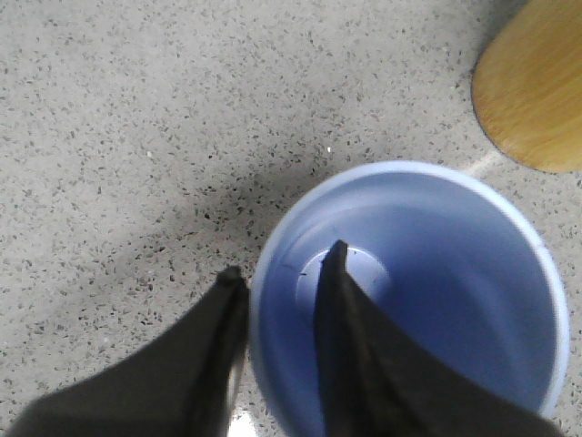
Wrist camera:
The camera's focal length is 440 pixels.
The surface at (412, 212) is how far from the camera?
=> 0.143 m
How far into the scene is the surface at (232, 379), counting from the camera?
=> 0.098 m
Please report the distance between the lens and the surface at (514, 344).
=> 0.121 m
